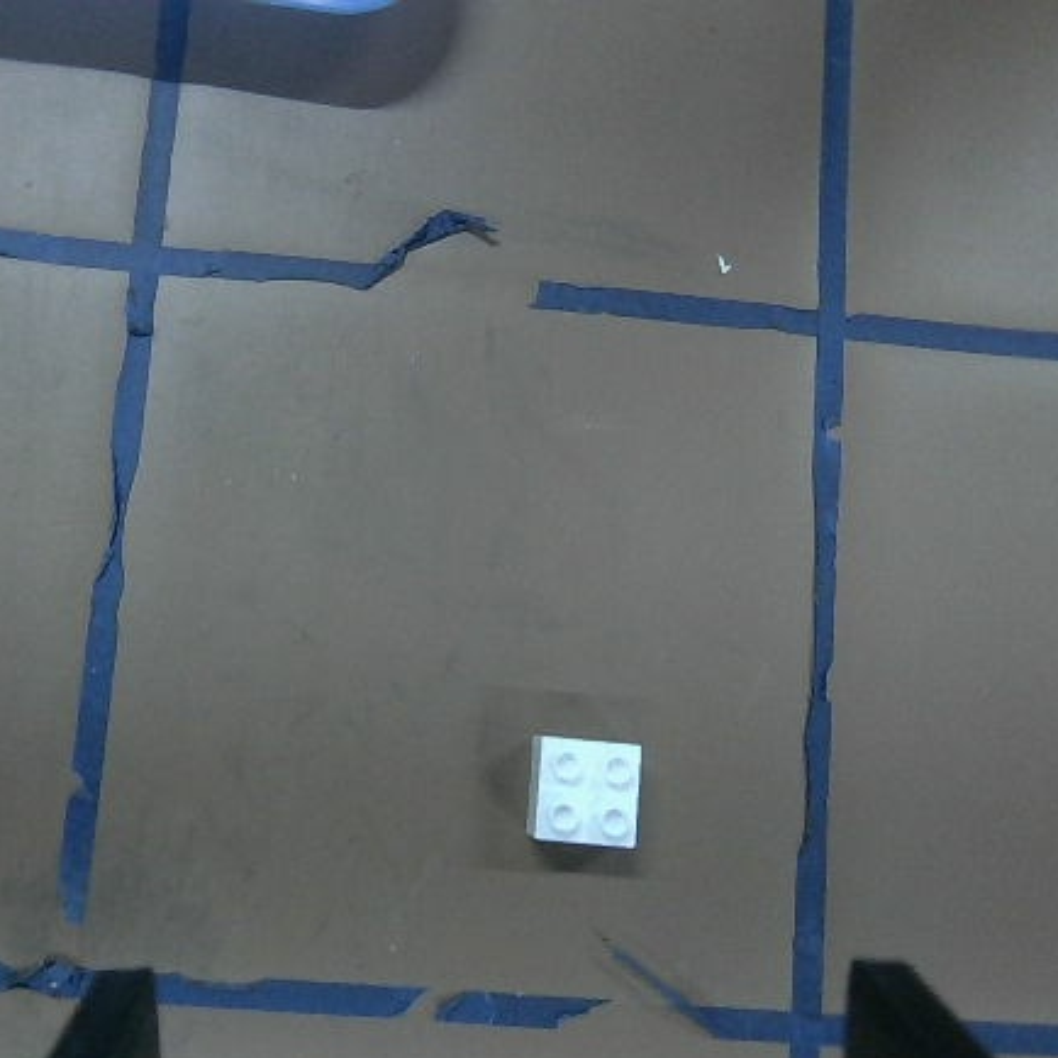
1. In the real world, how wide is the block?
About 1.3 inches.
